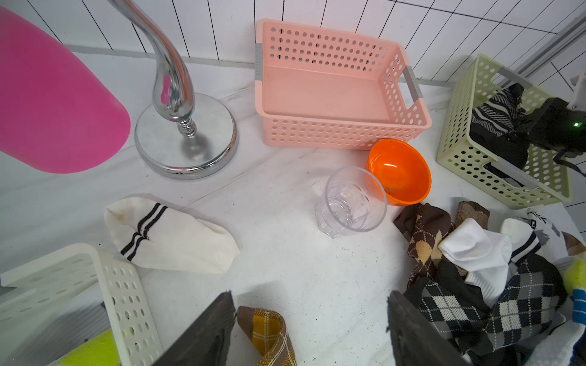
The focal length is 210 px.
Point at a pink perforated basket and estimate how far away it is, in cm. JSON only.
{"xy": [332, 132], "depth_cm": 33.6}
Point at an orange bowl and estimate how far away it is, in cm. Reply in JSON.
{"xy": [401, 173], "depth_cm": 36.9}
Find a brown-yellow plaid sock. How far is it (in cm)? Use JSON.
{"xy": [269, 332], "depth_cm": 23.1}
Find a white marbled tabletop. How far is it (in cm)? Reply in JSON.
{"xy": [301, 269], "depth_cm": 29.5}
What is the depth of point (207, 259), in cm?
26.1
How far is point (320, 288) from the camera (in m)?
0.29
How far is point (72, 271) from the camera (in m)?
0.20
